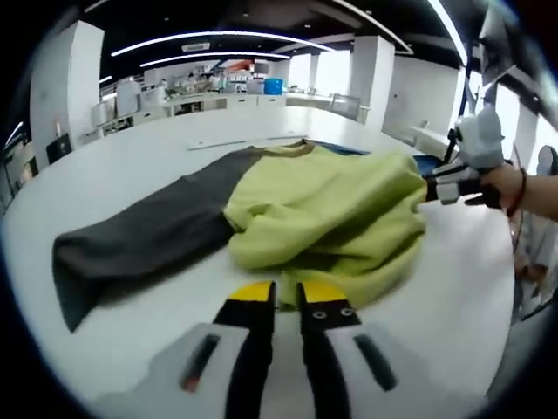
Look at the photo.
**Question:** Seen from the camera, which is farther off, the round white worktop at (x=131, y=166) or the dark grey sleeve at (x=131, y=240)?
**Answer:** The round white worktop

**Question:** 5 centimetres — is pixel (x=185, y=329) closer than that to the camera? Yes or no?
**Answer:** No

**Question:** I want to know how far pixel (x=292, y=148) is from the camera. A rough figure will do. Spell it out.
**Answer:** Thirty-four centimetres

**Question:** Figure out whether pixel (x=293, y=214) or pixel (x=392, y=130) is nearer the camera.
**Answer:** Pixel (x=293, y=214)

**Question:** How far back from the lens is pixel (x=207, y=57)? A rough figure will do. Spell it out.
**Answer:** Four hundred one centimetres

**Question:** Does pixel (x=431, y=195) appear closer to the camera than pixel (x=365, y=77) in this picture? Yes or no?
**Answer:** Yes

